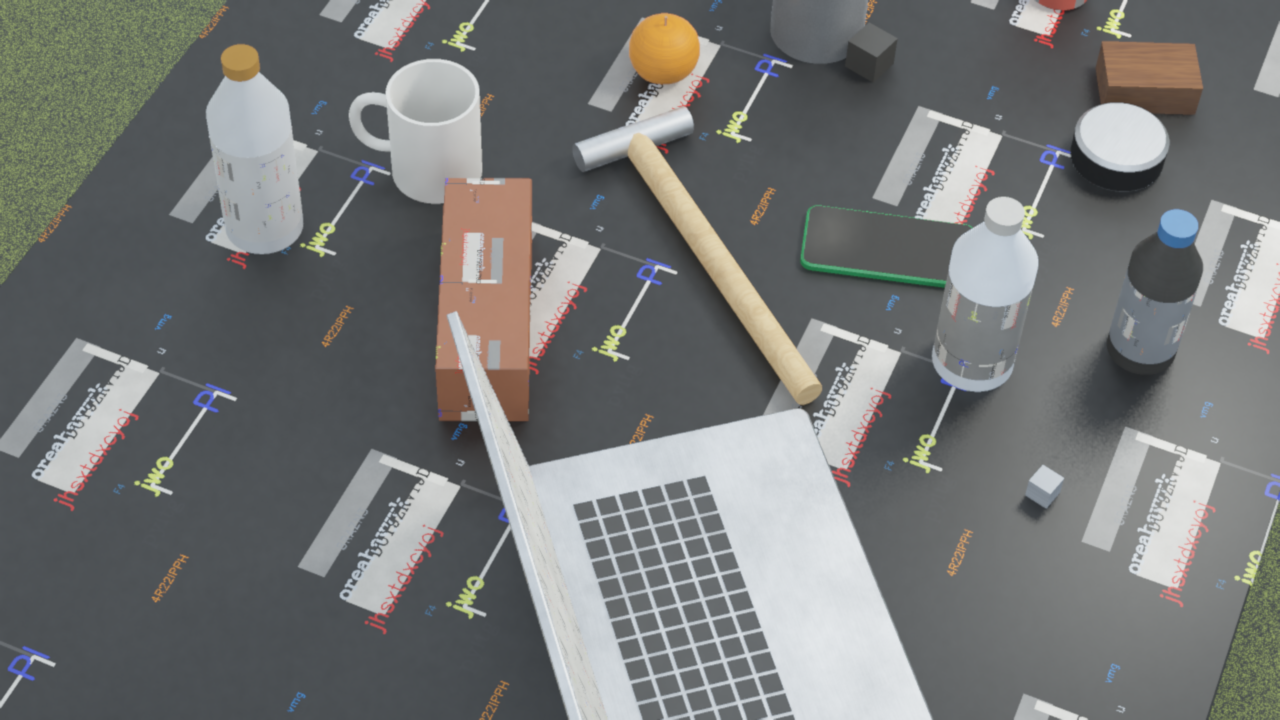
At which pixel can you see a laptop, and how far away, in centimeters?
(699, 574), 186.2 centimeters

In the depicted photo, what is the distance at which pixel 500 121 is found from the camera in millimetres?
2178

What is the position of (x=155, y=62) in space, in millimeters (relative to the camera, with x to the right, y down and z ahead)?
(-672, -413, 3293)

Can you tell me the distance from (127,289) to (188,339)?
0.080m

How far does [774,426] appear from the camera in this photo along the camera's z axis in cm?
195.5

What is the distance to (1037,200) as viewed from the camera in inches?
84.06

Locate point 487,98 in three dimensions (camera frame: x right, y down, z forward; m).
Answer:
(-0.141, -0.242, 2.196)

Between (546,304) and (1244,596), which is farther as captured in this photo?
(546,304)

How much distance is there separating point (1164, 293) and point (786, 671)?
44.6 cm

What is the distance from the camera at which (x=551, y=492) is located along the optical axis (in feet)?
6.260

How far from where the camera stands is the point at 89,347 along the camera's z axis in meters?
2.002

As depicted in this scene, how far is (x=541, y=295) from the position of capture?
6.728ft

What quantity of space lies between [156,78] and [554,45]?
3.907ft

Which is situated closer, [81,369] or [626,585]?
[626,585]

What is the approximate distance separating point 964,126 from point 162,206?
732mm

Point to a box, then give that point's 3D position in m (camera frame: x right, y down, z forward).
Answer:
(486, 292), at (-0.127, -0.056, 1.959)

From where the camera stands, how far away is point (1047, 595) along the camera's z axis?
187.4 centimetres

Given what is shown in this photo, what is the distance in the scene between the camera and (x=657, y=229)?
2.101 meters
